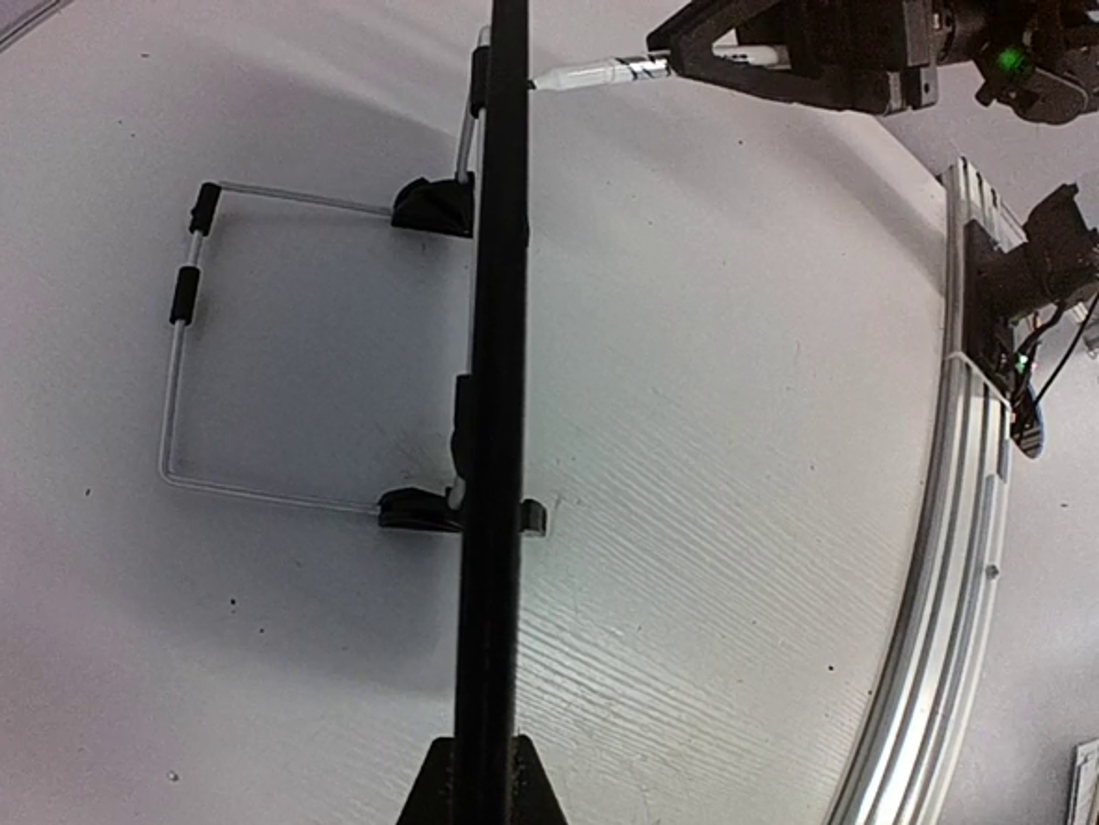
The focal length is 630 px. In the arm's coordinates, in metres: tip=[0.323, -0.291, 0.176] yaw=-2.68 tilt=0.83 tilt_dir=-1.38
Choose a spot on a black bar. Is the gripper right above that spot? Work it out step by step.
Black bar: pixel (488, 632)
Where the gripper would land: (374, 690)
Gap right in the image ≈ -0.010 m (as if seen from straight overhead; perspective puts the point's pixel right of the landing spot)
Gap up in the image ≈ 0.020 m
Image right, in the arm's axes = (cos(yaw), sin(yaw)) = (cos(-2.68), sin(-2.68)) = (-0.895, -0.445)
Image up, in the arm's axes = (-sin(yaw), cos(yaw)) = (0.445, -0.895)
Move = gap right × image right + gap up × image up = -0.010 × (-0.895, -0.445) + 0.020 × (0.445, -0.895) = (0.018, -0.013) m
Goal = tip + move = (0.323, -0.291) + (0.018, -0.013) = (0.341, -0.304) m
Length of the move = √(0.018² + (-0.013)²) = 0.022 m
Lined up (within 0.02 m)? 0.022 ≥ 0.02, so no
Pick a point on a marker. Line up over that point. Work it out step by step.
Marker: pixel (649, 66)
Where the gripper would land: (374, 690)
Gap right in the image ≈ 0.061 m
Gap up in the image ≈ 0.199 m
Image right, in the arm's axes = (cos(yaw), sin(yaw)) = (cos(-2.68), sin(-2.68)) = (-0.895, -0.445)
Image up, in the arm's axes = (-sin(yaw), cos(yaw)) = (0.445, -0.895)
Move = gap right × image right + gap up × image up = 0.061 × (-0.895, -0.445) + 0.199 × (0.445, -0.895) = (0.034, -0.205) m
Goal = tip + move = (0.323, -0.291) + (0.034, -0.205) = (0.357, -0.496) m
Length of the move = √(0.034² + (-0.205)²) = 0.208 m
Lined up to begin with (within 0.02 m)? 0.208 ≥ 0.02, so no
